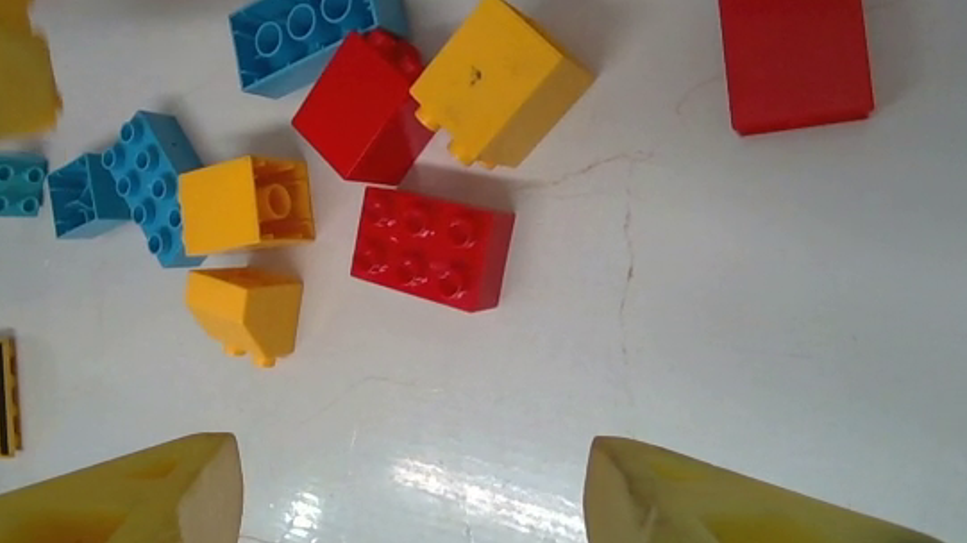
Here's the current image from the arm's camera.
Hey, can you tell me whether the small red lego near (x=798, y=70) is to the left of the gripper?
no
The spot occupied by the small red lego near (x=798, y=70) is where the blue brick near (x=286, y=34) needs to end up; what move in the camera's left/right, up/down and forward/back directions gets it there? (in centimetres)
right 14.1, then down 3.0, then back 8.2
